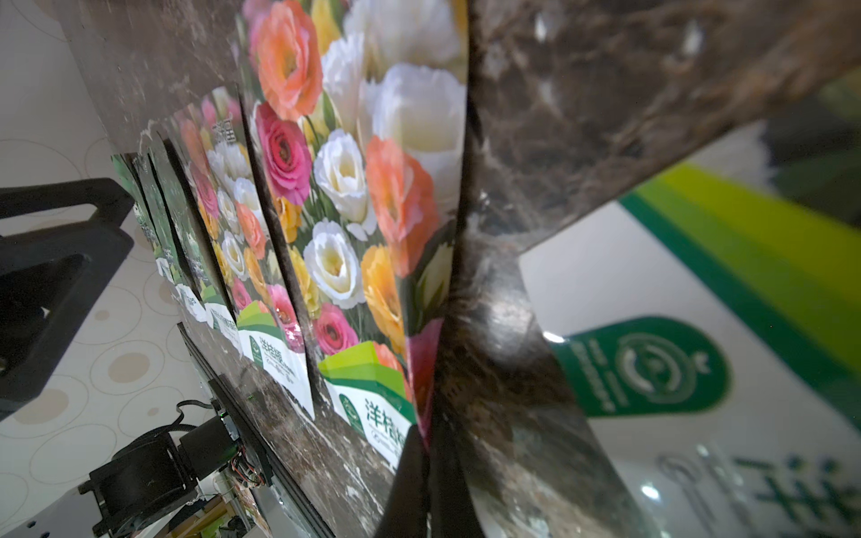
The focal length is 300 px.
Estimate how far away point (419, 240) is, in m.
0.069
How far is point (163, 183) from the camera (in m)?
0.275
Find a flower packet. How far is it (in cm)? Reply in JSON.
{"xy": [207, 129], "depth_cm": 16.0}
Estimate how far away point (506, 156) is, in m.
0.062
